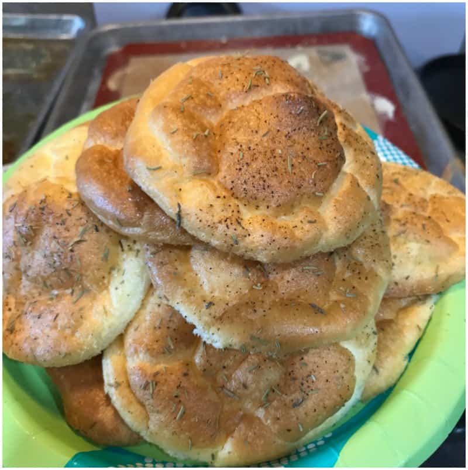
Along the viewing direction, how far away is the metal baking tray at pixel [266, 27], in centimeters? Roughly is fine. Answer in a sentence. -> The metal baking tray at pixel [266, 27] is at a depth of 63 centimetres.
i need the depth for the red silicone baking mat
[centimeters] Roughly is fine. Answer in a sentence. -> Seen from the camera, the red silicone baking mat lies at a depth of 62 centimetres.
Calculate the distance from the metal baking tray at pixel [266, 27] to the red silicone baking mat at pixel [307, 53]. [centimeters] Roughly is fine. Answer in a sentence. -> The Euclidean distance from the metal baking tray at pixel [266, 27] to the red silicone baking mat at pixel [307, 53] measures 5 centimetres.
